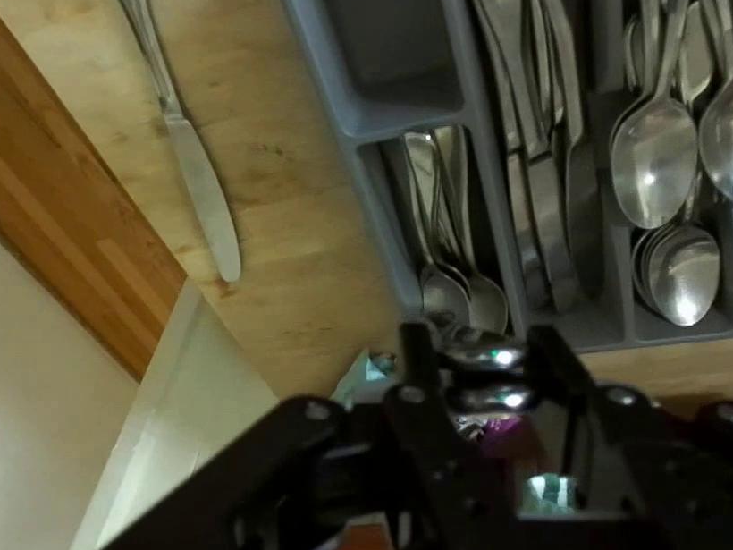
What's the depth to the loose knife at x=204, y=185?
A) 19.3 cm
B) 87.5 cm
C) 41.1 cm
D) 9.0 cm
C) 41.1 cm
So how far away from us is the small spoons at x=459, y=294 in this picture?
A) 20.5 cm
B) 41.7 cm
B) 41.7 cm
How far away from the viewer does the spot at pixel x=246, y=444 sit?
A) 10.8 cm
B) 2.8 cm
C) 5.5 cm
A) 10.8 cm
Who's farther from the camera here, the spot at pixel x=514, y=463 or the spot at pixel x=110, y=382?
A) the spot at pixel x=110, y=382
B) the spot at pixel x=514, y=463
A) the spot at pixel x=110, y=382
